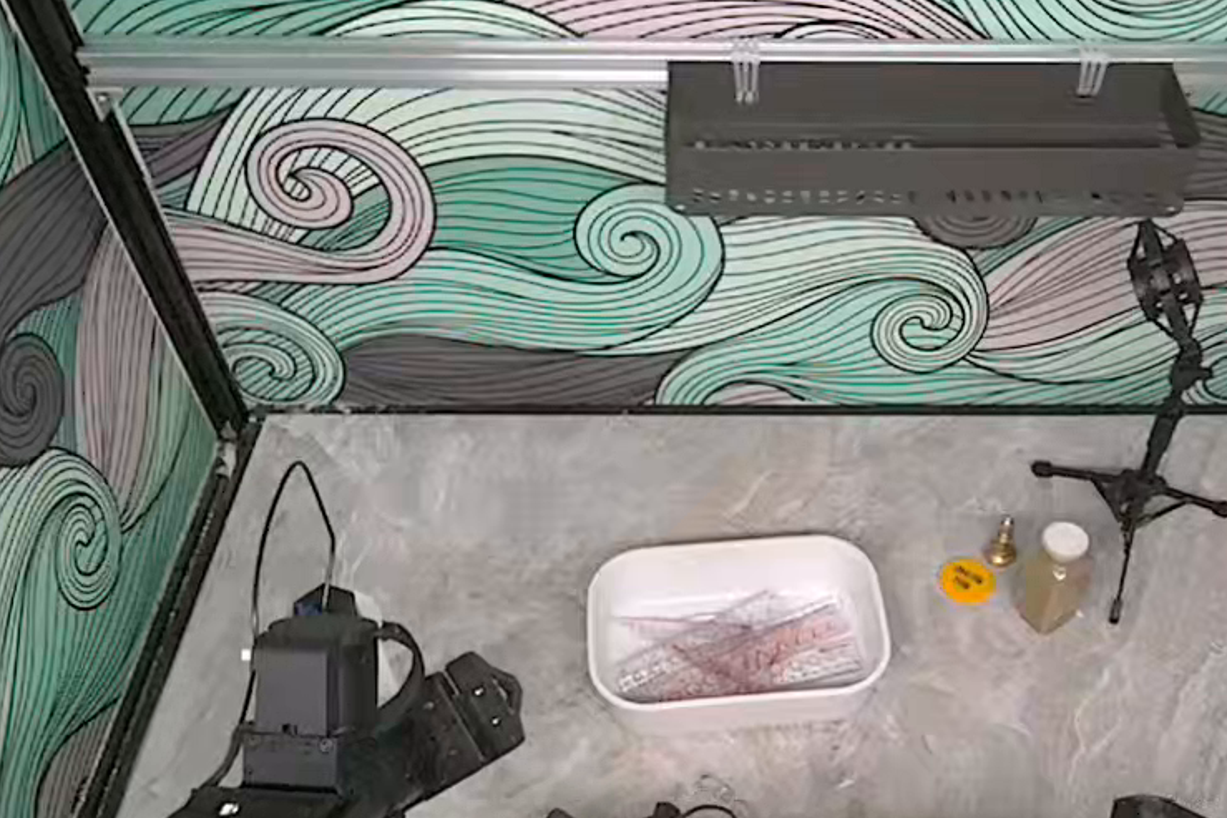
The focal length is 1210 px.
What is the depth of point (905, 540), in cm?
113.5
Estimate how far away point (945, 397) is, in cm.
124.7
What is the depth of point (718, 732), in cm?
100.3
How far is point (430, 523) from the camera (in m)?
1.164
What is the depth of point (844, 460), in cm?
120.5
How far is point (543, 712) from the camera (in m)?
1.016
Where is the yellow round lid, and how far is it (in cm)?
(962, 579), 110.0 cm
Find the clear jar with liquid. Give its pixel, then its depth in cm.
(1056, 574), 100.5 cm
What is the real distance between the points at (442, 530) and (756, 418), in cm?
33.4
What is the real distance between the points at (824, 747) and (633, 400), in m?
0.451
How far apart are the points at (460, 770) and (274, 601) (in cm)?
44.0
